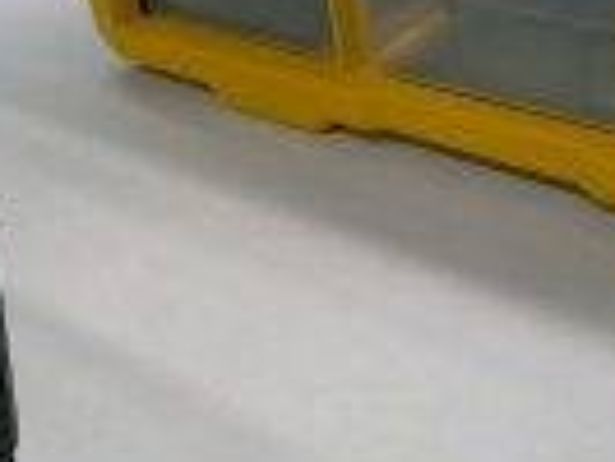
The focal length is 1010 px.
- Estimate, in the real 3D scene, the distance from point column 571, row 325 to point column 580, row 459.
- roughly 47 mm
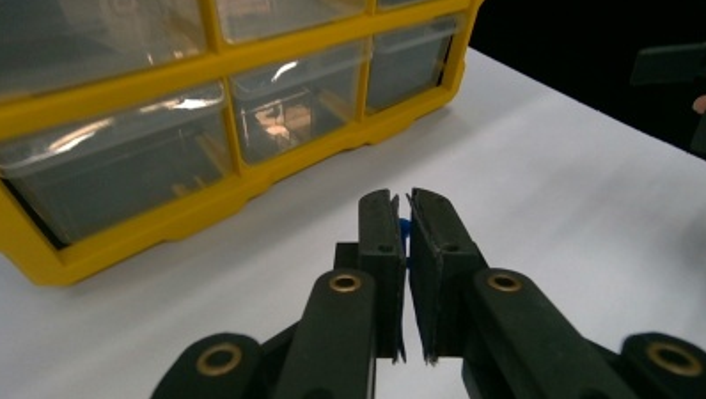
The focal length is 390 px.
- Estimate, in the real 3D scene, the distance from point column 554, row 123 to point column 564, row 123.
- roughly 13 mm
